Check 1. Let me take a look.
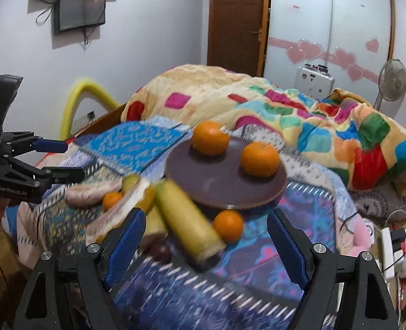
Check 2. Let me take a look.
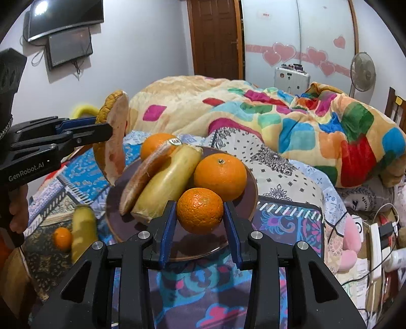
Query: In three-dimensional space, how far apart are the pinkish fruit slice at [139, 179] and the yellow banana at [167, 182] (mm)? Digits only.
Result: 33
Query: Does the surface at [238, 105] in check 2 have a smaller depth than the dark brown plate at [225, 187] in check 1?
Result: No.
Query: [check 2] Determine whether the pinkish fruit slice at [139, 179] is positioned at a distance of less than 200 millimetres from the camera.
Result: Yes.
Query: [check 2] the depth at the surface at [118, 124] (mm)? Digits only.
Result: 150
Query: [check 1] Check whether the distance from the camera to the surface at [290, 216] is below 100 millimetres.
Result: No.
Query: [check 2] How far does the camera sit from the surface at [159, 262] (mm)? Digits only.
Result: 64
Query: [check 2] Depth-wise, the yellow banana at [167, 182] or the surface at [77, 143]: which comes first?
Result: surface at [77, 143]
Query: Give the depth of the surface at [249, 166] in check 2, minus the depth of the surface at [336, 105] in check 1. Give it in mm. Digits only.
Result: -589
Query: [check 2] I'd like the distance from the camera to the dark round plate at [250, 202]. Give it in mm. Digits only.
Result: 165
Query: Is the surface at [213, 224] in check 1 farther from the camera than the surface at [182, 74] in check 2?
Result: No.
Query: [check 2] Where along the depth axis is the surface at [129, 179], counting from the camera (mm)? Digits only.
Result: 222
